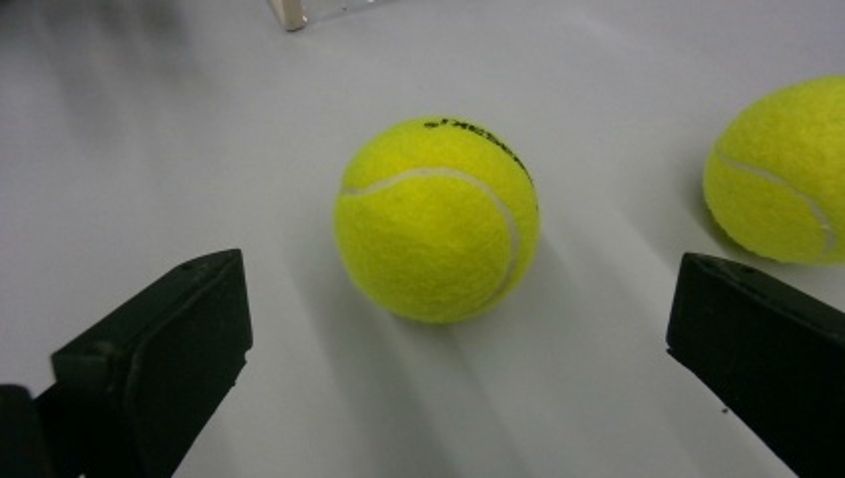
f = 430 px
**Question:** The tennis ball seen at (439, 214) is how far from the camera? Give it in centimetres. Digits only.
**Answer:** 11.2

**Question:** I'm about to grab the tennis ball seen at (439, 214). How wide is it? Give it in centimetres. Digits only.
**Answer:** 6.0

